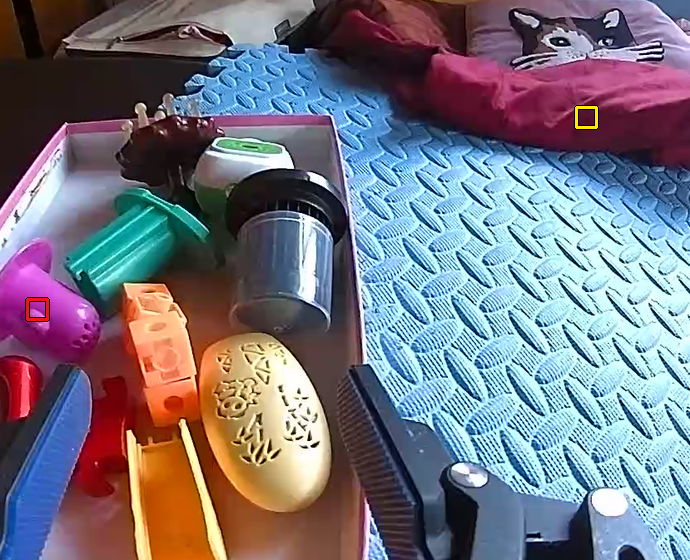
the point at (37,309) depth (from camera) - 18.4 centimetres.
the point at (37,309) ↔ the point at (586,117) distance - 39.6 centimetres.
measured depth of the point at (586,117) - 36.4 centimetres.
